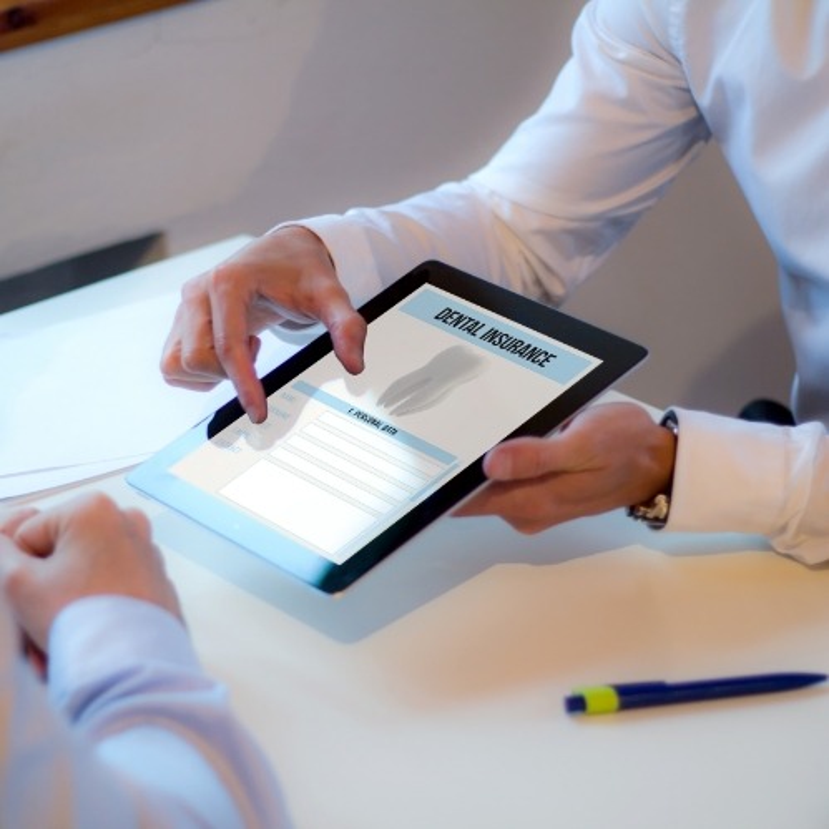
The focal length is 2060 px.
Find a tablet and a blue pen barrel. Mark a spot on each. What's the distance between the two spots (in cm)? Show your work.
Tablet: at (382, 426), depth ~ 105.9 cm
Blue pen barrel: at (681, 690), depth ~ 98.9 cm
Difference across the image ~ 19.2 cm
Depth difference = 105.9 - 98.9 = 7.0 cm
Straight-line distance = sqrt(difference across the image**2 + depth difference**2) = sqrt(19.2**2 + 7.0**2) = 20.4 cm
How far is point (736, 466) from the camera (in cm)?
108.9
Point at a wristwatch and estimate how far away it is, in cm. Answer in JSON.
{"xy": [663, 499], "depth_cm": 108.8}
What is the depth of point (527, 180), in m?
1.334
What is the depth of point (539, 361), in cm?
107.6
